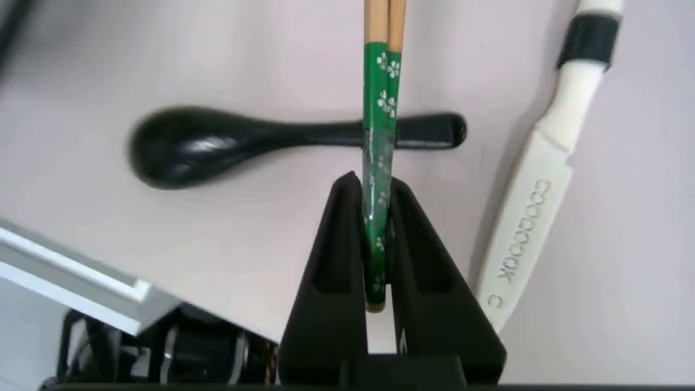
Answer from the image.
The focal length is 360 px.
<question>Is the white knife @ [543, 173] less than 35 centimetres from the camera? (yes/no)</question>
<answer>yes</answer>
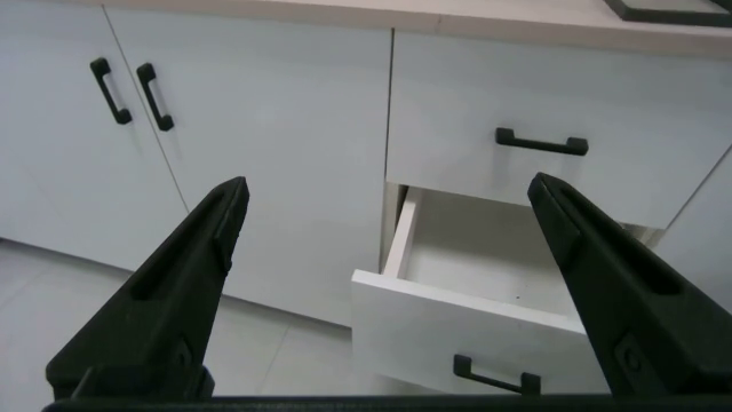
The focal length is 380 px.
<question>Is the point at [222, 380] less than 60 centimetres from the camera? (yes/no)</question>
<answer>no</answer>
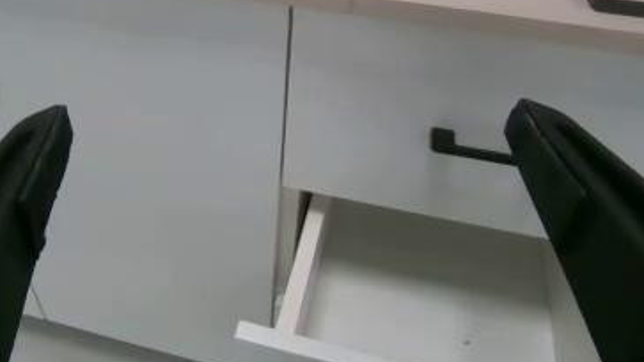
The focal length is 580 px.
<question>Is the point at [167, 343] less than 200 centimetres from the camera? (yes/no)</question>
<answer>yes</answer>
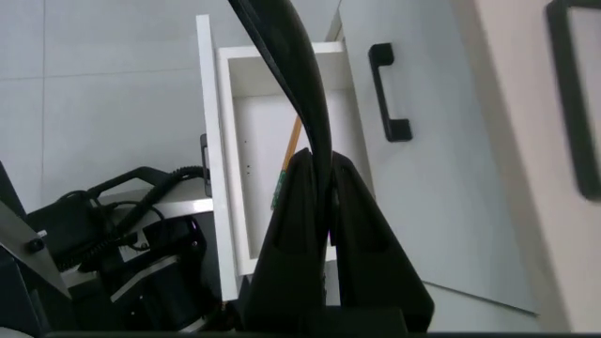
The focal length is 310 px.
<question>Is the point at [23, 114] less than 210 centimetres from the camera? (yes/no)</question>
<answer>yes</answer>
